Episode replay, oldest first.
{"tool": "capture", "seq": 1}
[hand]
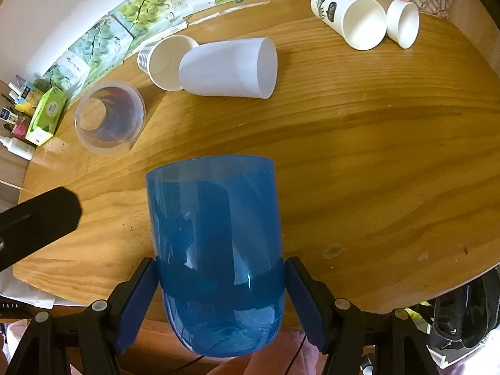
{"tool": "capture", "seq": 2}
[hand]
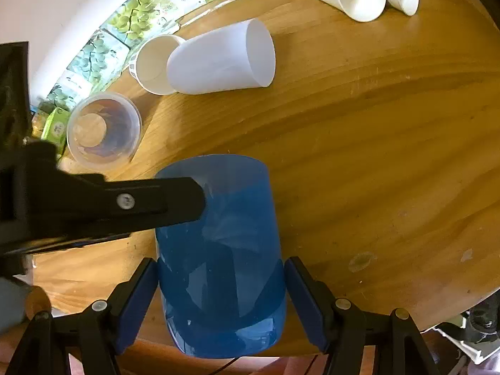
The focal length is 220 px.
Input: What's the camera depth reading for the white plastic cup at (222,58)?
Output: 13.9cm
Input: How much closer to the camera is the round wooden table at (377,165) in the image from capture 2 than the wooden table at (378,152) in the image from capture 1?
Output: 3.3cm
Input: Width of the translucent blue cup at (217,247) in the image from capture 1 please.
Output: 6.3cm
